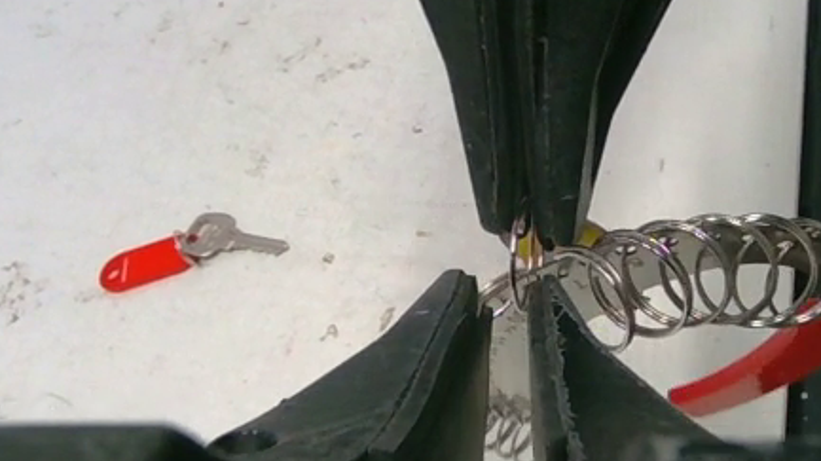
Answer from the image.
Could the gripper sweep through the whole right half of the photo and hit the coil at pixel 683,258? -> yes
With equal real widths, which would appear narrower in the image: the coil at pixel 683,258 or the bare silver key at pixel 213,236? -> the bare silver key
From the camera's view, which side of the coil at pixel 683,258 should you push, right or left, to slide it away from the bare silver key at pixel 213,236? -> left
